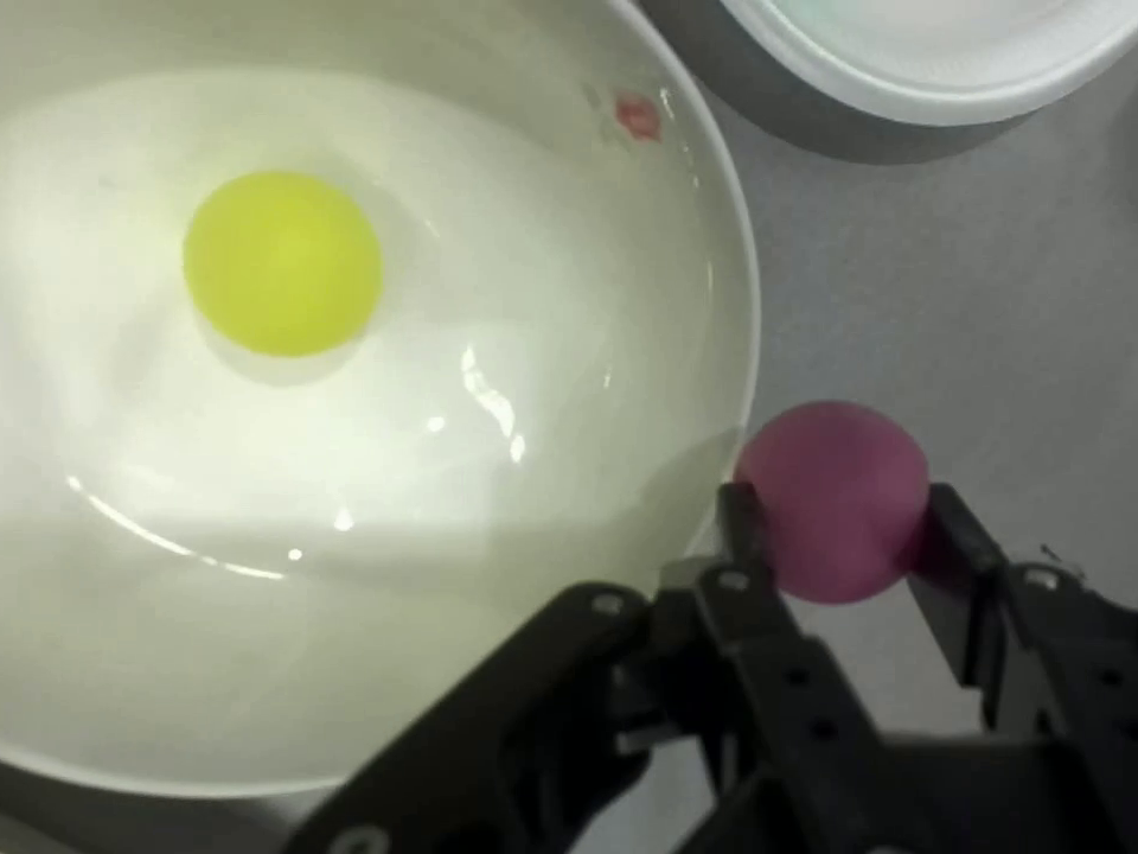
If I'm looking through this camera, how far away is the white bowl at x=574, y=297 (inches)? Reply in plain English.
The camera sees the white bowl at x=574, y=297 at a depth of 8.8 inches.
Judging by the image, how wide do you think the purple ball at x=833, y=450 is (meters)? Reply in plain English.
A grasp on the purple ball at x=833, y=450 requires a jaw opening of about 0.036 meters.
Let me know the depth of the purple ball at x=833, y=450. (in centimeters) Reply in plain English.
Seen from the camera, the purple ball at x=833, y=450 lies at a depth of 16.3 centimeters.
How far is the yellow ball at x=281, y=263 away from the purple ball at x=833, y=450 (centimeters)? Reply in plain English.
Measured point to point, the yellow ball at x=281, y=263 and the purple ball at x=833, y=450 are 11.6 centimeters apart.
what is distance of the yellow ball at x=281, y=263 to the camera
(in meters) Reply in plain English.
The depth of the yellow ball at x=281, y=263 is 0.175 meters.
